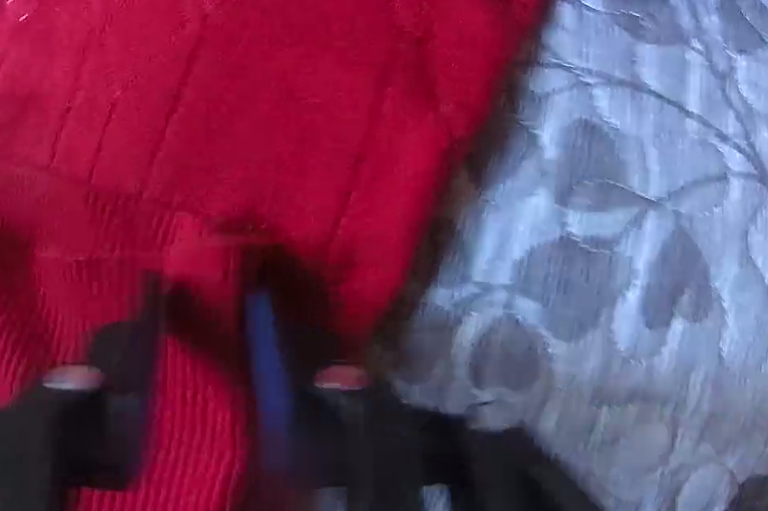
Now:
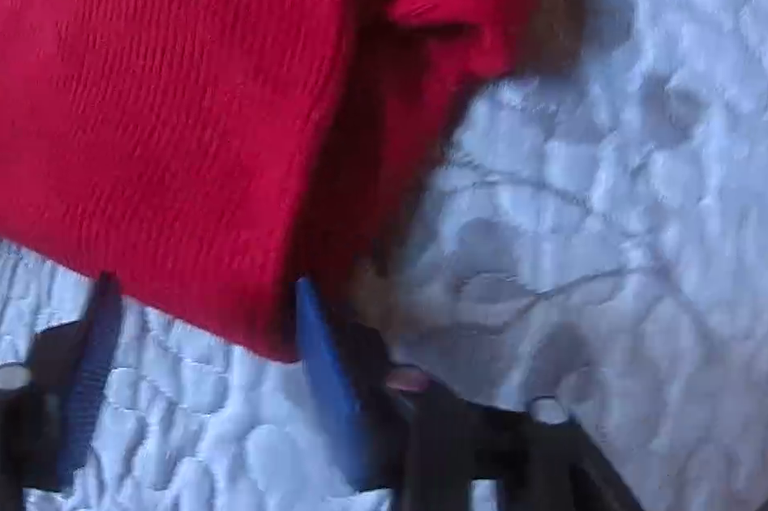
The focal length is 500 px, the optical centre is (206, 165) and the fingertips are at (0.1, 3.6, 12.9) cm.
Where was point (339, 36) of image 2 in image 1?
out of view
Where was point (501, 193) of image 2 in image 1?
[599, 95]
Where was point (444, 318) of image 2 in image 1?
[554, 231]
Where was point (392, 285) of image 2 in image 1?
[491, 198]
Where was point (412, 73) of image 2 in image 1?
out of view
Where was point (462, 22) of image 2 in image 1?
out of view
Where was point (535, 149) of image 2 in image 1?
[627, 50]
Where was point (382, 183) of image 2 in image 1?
[472, 86]
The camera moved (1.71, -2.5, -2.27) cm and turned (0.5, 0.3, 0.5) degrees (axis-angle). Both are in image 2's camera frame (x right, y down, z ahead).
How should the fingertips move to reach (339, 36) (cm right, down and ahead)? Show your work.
Match in image 1: out of view, so can't triangulate
Estimated depth ≈ 13.4 cm
Right of the camera ≈ 3.7 cm
Down from the camera ≈ -3.6 cm
From the fingertips = (right, down, depth) - fingertips = (3.7, -3.6, 13.4) - (0.1, 3.6, 12.9) = (3.6, -7.2, 0.5) cm
Between the fingers? no
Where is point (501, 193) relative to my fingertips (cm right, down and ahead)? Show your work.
Match in image 1: (599, 95)
Lens distortion: too large to triangulate
Estimated depth ≈ 11.6 cm
Right of the camera ≈ 7.9 cm
Down from the camera ≈ 0.7 cm
From the fingertips = (right, down, depth) - fingertips = (7.9, 0.7, 11.6) - (0.1, 3.6, 12.9) = (7.8, -2.9, -1.3) cm
Between the fingers? no
